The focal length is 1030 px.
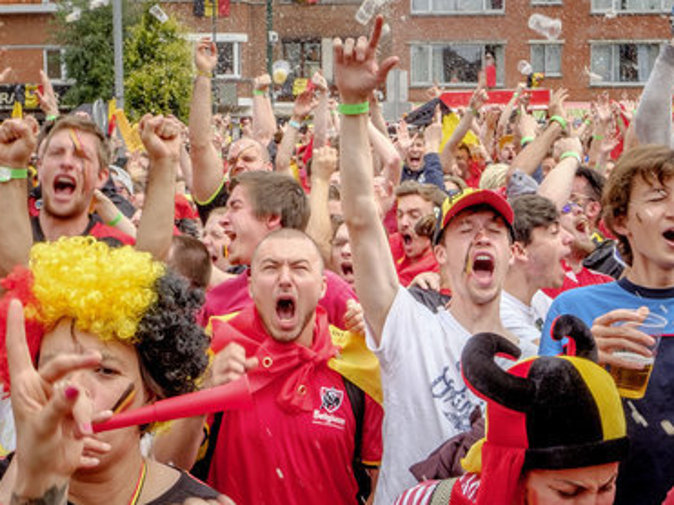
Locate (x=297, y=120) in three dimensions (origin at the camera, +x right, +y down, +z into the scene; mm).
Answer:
(-424, -1404, 10982)

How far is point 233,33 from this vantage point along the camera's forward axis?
35.9 metres

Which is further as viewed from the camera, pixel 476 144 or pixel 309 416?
pixel 476 144

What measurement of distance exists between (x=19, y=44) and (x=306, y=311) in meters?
37.1

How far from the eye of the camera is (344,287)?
3936 millimetres

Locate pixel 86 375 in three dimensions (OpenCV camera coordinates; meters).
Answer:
(-0.56, 0.27, 2.32)

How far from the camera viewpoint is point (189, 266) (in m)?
4.48

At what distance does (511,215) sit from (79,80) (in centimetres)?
2912

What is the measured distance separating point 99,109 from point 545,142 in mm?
6797

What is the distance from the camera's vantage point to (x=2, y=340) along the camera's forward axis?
8.23ft

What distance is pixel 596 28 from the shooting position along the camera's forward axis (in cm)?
3650

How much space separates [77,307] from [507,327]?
203 centimetres

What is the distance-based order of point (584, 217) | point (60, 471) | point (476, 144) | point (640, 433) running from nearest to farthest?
point (60, 471), point (640, 433), point (584, 217), point (476, 144)

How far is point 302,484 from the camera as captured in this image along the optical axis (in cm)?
328

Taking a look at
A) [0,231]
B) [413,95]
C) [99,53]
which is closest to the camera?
[0,231]

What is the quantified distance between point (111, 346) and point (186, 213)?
15.1 ft

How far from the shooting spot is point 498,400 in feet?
7.54

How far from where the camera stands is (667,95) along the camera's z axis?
4.37 meters

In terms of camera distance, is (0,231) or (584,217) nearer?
(0,231)

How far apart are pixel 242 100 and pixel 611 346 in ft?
108

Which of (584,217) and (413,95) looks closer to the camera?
(584,217)

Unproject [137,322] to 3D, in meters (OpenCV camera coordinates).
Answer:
(-0.45, 0.16, 2.34)

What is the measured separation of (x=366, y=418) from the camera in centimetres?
341
